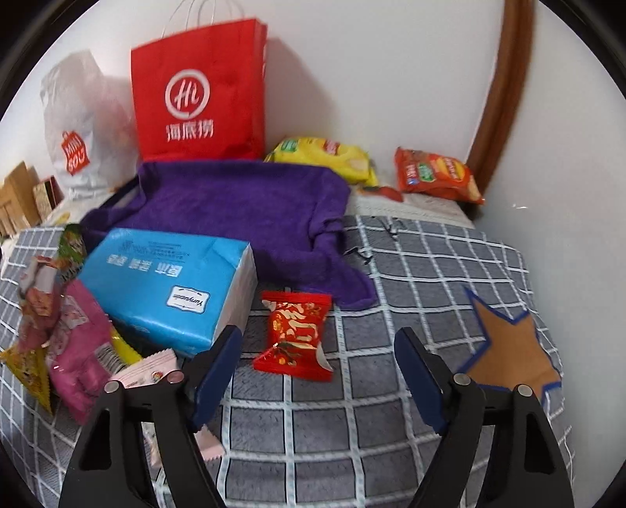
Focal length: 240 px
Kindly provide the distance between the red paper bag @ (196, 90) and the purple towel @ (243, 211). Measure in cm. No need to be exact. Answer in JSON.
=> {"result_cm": 22}
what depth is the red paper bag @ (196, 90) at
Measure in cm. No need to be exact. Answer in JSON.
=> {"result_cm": 26}
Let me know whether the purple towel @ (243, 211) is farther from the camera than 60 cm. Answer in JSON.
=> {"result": false}
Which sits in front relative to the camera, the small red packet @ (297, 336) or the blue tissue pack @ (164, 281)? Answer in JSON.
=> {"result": "blue tissue pack"}
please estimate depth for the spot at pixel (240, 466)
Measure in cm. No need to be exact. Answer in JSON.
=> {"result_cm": 11}
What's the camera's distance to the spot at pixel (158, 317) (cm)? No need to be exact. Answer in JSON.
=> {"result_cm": 12}
